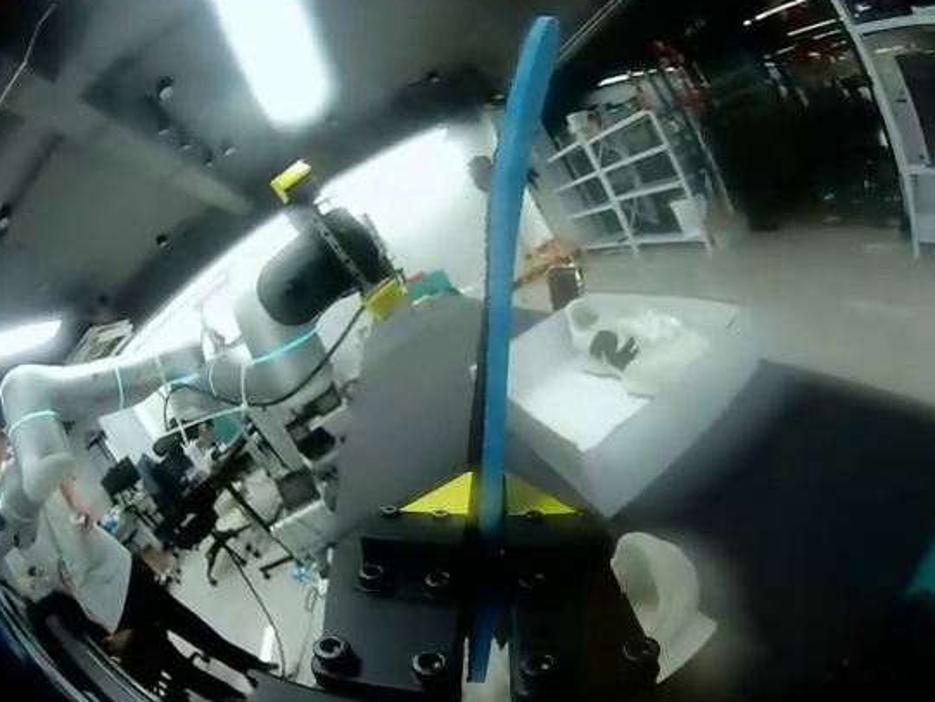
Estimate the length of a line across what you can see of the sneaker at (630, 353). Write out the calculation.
Physical size ≈ 10.8 cm
Opposite edges: (623, 381), (641, 310)
Size in pixels = √((641 − 623)² + (381 − 310)²) = 73 px
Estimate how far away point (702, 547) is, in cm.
24.9
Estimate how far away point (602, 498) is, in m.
0.333
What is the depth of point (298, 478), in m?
1.674
